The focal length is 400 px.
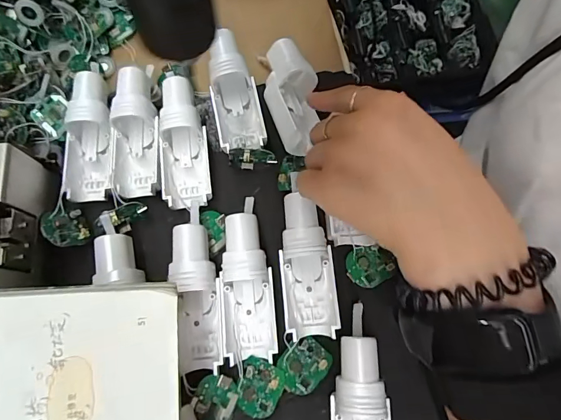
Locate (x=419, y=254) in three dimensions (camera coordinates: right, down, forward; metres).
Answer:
(0.062, 0.020, 0.181)

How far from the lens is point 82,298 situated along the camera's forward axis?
0.612 feet

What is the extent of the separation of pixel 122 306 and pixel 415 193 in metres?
0.150

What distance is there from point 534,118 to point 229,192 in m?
0.193

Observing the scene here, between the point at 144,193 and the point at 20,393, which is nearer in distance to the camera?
the point at 20,393

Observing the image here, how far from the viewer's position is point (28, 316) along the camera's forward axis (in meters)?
0.177

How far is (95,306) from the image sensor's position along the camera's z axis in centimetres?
18.8

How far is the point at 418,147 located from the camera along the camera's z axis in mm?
193

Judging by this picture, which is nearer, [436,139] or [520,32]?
[436,139]

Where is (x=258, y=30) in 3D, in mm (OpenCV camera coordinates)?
(-21, -169, 369)

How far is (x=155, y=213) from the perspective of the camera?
0.970 ft

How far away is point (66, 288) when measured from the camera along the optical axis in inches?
7.52

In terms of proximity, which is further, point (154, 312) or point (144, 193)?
point (144, 193)

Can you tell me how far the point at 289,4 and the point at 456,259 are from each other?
0.930 ft

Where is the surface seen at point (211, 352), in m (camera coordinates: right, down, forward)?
(-0.046, 0.094, 0.267)

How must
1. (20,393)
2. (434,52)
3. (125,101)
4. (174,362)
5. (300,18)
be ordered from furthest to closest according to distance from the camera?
(434,52), (300,18), (125,101), (174,362), (20,393)

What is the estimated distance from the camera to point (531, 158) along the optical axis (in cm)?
21.1

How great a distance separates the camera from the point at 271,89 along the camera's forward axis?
0.293 metres

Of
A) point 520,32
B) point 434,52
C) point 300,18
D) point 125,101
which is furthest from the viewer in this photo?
point 434,52

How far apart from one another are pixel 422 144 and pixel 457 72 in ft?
1.870

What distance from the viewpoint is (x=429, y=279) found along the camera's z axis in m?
0.176

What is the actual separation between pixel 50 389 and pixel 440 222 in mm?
188

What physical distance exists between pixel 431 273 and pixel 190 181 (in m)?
0.186
